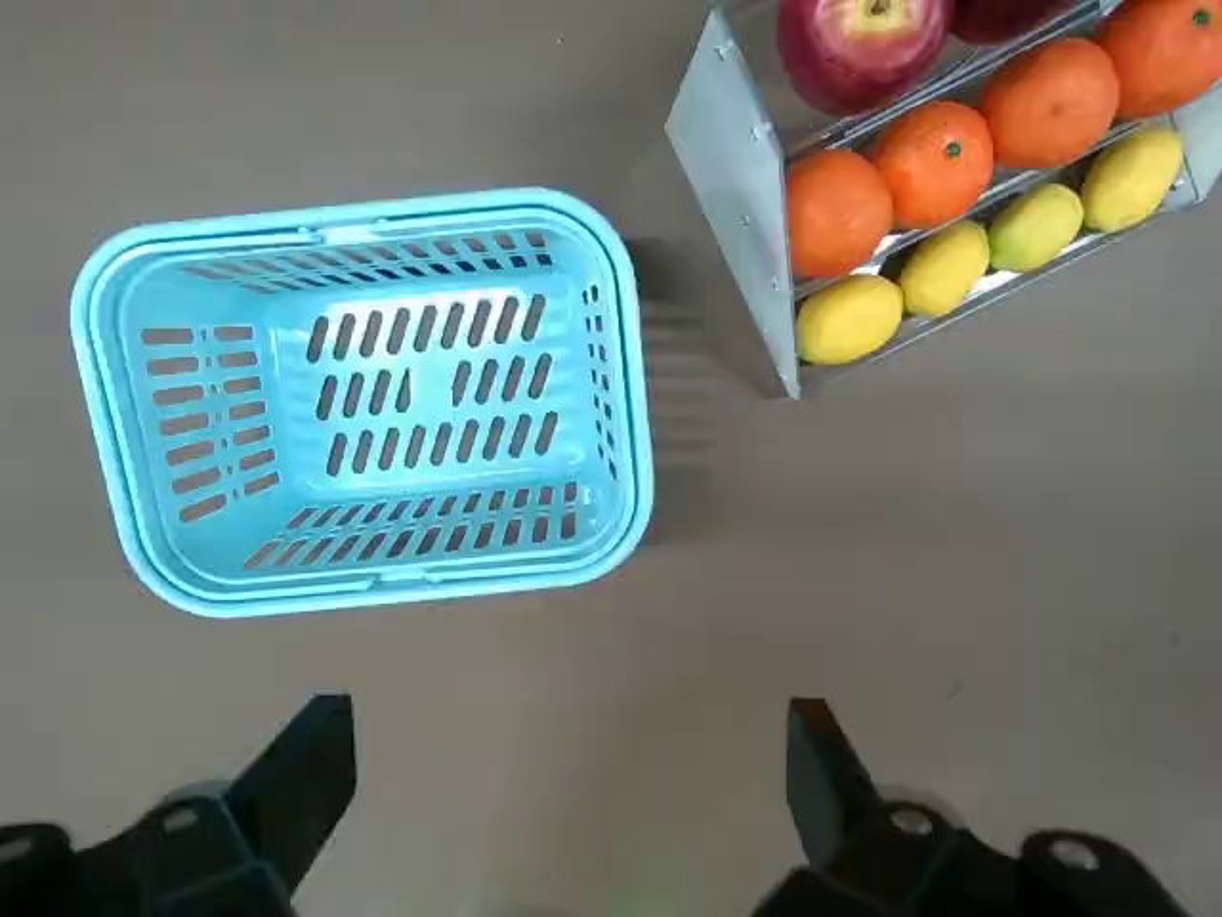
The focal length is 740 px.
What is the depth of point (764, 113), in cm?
36.6
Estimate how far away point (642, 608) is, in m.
0.646
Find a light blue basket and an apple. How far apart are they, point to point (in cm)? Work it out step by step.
Light blue basket: pixel (367, 402), depth ≈ 60.6 cm
Apple: pixel (850, 52), depth ≈ 33.6 cm
Difference across the image ≈ 33.8 cm
Depth difference = 60.6 - 33.6 = 27.0 cm
Distance = √(difference across the image² + depth difference²) = √(33.8² + 27.0²) = 43.3 cm
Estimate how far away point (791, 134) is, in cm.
41.6
